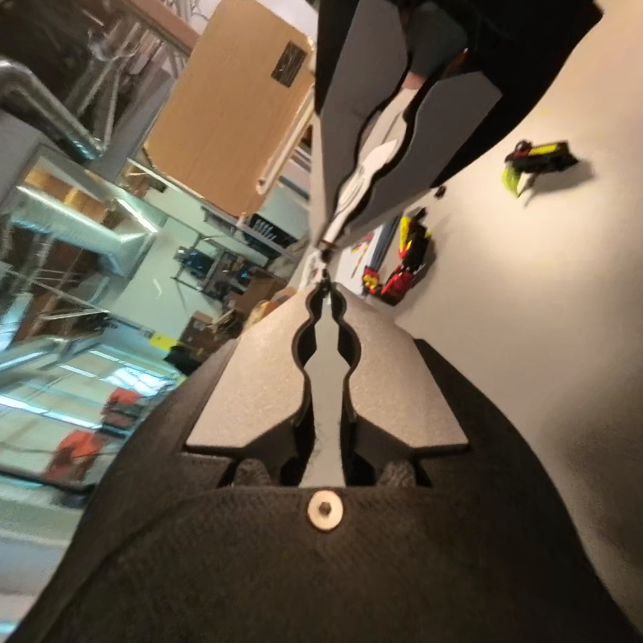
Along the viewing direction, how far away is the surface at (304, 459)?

27.3 cm

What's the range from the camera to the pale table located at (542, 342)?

13.9 cm

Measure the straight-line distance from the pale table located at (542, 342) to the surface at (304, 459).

21.7 cm

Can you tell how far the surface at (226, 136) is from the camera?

52.6 cm

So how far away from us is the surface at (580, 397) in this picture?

11.7 cm

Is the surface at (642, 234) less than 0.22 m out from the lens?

yes

